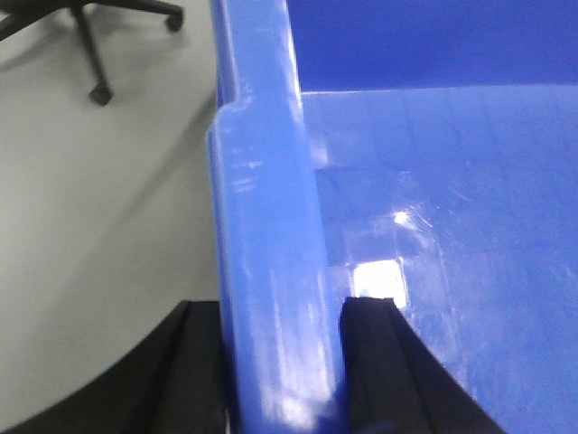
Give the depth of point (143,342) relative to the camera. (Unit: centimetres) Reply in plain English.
The distance between the camera and point (143,342) comes out to 9.0 cm.
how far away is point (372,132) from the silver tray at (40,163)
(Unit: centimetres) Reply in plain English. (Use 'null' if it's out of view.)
null
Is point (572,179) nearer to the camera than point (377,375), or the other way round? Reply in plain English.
Between point (377,375) and point (572,179), the one that comes first in depth is point (377,375).
